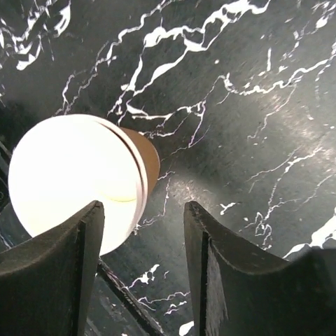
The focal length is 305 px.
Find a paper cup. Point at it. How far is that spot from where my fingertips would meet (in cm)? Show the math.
Where the fingertips would meet: pixel (141, 207), depth ≈ 14.9 cm
Paper cup: pixel (78, 175), depth ≈ 18.1 cm
Ahead = object depth - fingertip depth = 18.1 - 14.9 = 3.2 cm
Right of the fingertips ≈ -3.9 cm
Down from the fingertips ≈ -1.5 cm
Distance = sqrt(ahead^2 + right^2 + down^2) = sqrt(3.2^2 + (-3.9)^2 + (-1.5)^2) = 5.3 cm
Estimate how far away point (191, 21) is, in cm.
25.1
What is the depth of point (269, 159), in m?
0.254
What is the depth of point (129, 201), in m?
0.176
